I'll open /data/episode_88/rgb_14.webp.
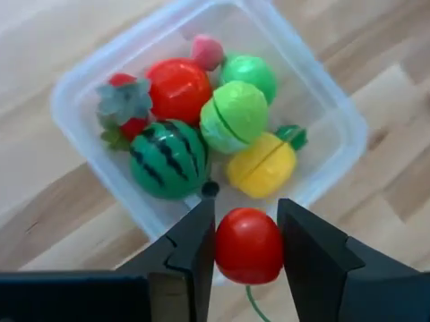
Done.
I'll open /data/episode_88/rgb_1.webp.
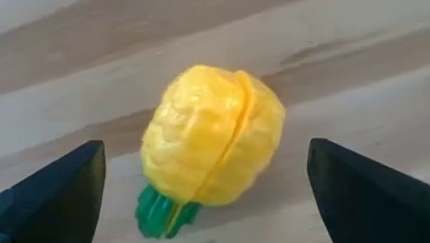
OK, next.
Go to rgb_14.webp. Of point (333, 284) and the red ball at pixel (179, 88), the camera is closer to point (333, 284).
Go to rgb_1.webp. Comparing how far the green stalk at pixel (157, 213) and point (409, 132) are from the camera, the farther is point (409, 132).
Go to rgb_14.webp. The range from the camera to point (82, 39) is 26.2 cm.
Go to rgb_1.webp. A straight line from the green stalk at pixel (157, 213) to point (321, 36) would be 10.3 cm long.
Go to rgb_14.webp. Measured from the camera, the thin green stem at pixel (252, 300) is 25.4 cm away.
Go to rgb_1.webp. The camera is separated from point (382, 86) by 17.6 cm.
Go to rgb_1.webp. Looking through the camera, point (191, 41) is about 17.0 cm away.
